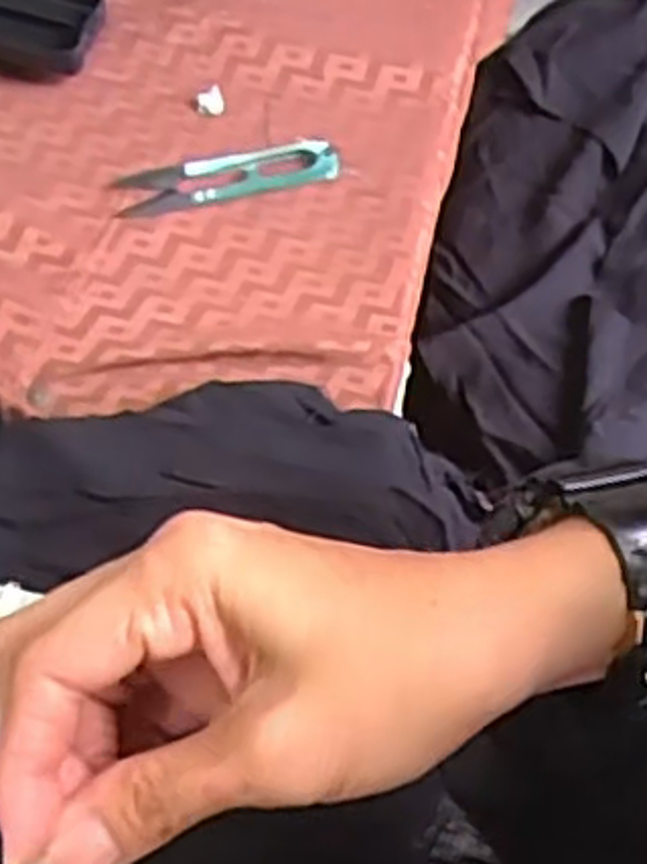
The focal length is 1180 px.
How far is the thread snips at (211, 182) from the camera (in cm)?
54.1
